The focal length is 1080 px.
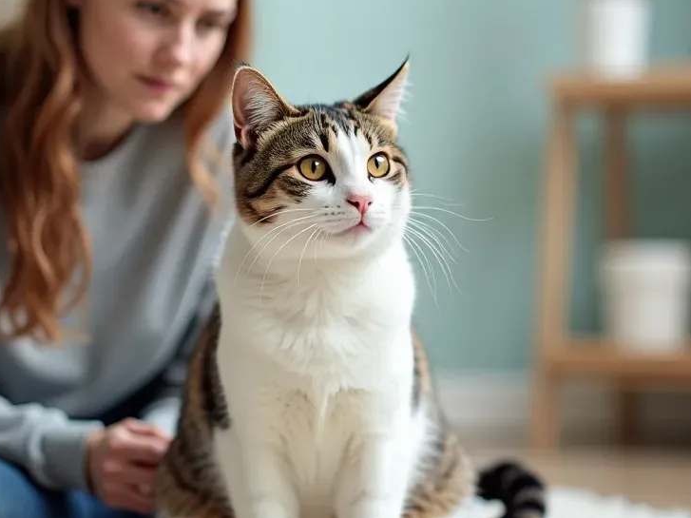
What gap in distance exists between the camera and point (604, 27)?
108 inches

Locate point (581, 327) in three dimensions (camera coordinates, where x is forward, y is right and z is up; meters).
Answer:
(3.12, 0.68, -0.20)

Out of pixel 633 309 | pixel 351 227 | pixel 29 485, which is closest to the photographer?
pixel 351 227

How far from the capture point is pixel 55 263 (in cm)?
144

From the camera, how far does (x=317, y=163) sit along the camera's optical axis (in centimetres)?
106

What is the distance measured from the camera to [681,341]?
2804 mm

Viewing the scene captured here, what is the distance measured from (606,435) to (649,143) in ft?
2.73

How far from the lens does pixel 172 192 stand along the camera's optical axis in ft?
5.16

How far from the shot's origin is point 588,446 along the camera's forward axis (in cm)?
297

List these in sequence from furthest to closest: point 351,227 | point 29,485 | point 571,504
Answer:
1. point 571,504
2. point 29,485
3. point 351,227

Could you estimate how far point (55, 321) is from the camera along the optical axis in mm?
1451

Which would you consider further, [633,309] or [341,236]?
[633,309]

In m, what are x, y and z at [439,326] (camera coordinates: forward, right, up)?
(3.06, 0.27, -0.19)

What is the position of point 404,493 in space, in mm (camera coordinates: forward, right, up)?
(1159, 63, -250)

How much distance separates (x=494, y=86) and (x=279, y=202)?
6.82 feet

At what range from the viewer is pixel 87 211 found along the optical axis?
5.00 feet

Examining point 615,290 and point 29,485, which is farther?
point 615,290

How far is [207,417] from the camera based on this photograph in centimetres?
119

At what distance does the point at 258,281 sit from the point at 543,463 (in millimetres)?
1629

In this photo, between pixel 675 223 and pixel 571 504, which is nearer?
pixel 571 504

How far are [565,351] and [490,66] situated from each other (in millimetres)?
848

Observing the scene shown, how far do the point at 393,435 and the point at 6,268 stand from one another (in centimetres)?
65

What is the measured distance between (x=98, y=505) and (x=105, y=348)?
8.5 inches
